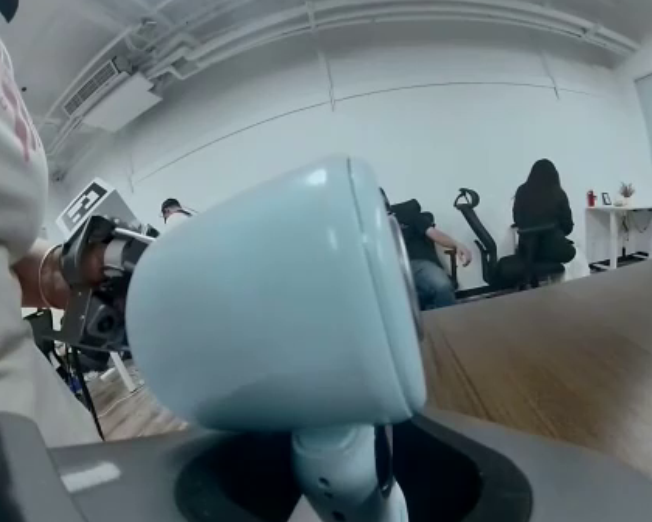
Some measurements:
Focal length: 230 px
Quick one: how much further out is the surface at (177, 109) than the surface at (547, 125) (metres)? That's about 0.71 m.
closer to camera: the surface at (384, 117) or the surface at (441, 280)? The surface at (441, 280) is the nearer one.
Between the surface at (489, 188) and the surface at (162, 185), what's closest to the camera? The surface at (489, 188) is closest.
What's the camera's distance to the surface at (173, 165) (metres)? 2.49 m from the camera.
